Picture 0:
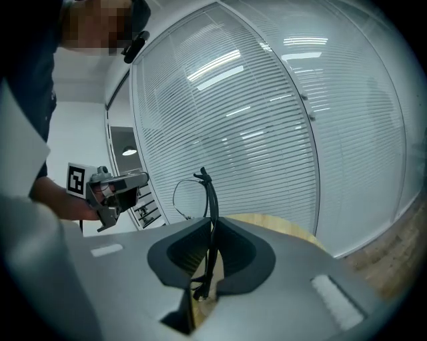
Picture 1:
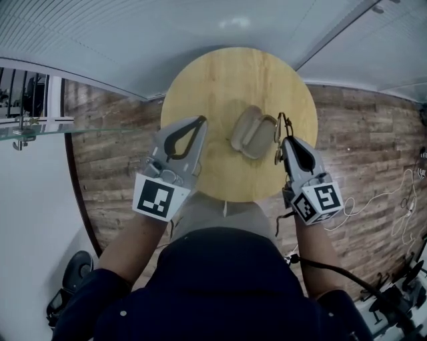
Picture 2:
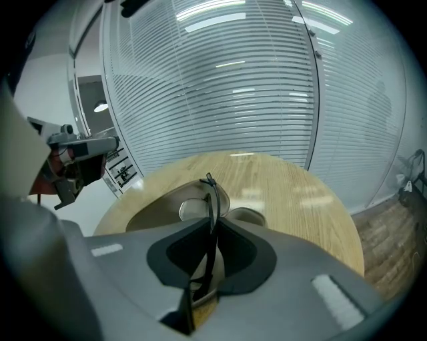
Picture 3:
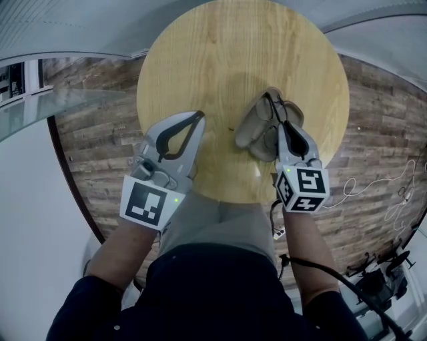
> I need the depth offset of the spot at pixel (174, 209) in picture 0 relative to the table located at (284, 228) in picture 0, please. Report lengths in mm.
459 mm.
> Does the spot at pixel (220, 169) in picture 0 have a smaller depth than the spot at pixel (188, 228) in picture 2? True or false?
False.
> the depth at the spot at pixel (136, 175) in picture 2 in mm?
2069 mm.
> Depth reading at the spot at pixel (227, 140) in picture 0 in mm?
511 mm.
